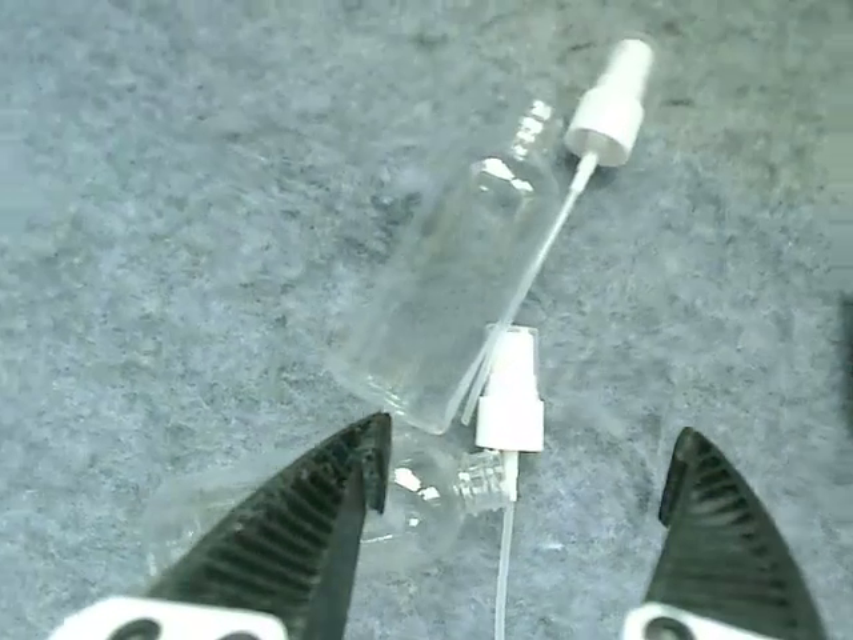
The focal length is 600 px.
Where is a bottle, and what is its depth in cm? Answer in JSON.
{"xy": [463, 266], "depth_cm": 21.8}
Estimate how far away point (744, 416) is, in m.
0.211
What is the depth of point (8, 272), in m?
0.224
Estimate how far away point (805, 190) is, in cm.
21.4
